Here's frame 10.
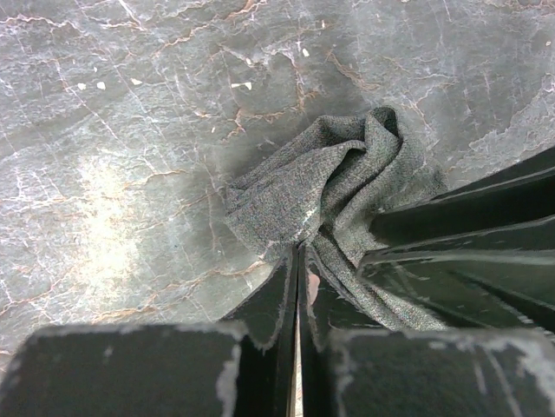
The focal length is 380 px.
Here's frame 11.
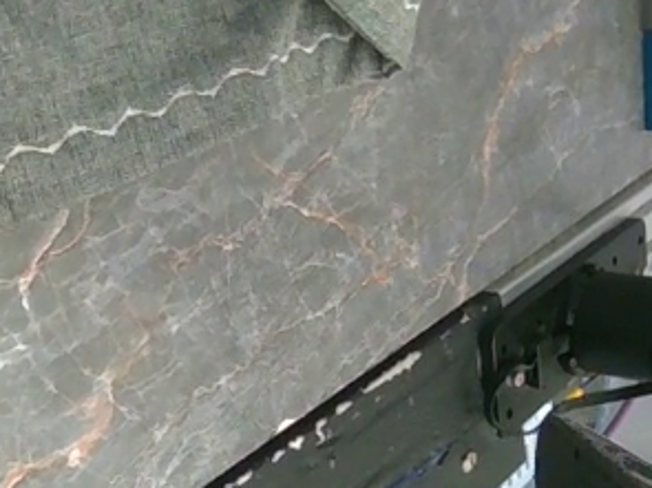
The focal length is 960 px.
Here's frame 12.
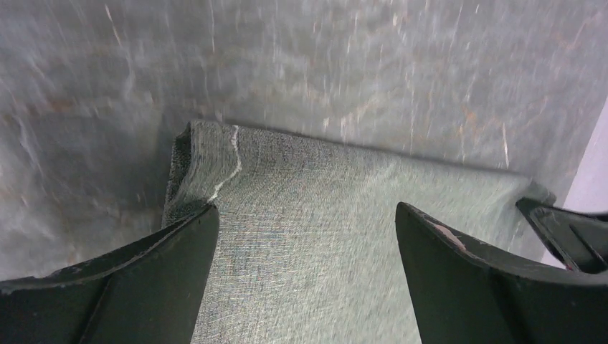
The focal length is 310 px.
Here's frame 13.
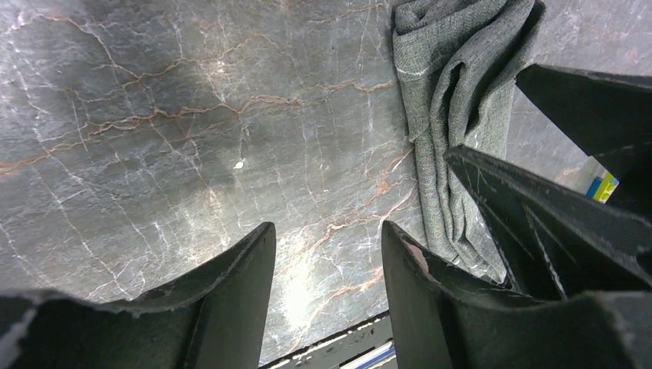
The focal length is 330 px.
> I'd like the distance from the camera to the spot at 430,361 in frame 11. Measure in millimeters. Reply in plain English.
It's 489 mm away.
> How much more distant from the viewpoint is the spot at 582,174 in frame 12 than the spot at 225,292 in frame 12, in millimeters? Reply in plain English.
Just about 425 mm.
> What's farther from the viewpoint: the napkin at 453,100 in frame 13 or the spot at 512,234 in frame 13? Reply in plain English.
the napkin at 453,100 in frame 13
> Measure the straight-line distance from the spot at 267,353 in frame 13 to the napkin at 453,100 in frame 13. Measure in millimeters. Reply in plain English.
My estimate is 212 mm.
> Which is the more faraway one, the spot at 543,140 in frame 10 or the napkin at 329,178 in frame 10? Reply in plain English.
The spot at 543,140 in frame 10 is the more distant one.
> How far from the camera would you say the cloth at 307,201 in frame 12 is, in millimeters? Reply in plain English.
Roughly 188 mm.
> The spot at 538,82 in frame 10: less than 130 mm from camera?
no
